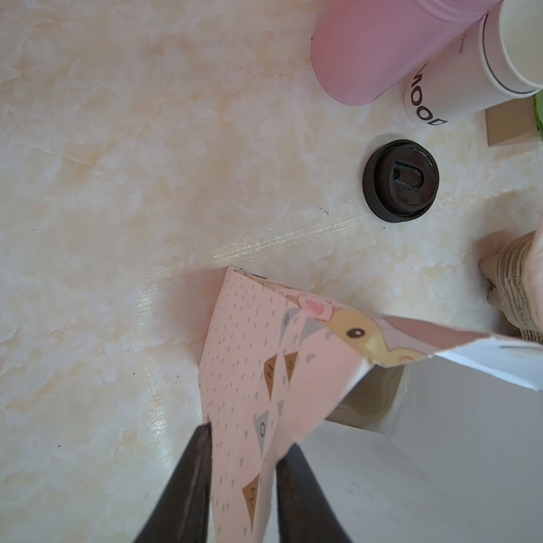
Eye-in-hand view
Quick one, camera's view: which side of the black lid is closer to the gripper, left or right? Left
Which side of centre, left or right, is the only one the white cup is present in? Right
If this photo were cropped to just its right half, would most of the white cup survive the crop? Yes
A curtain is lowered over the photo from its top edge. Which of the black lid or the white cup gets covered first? The white cup
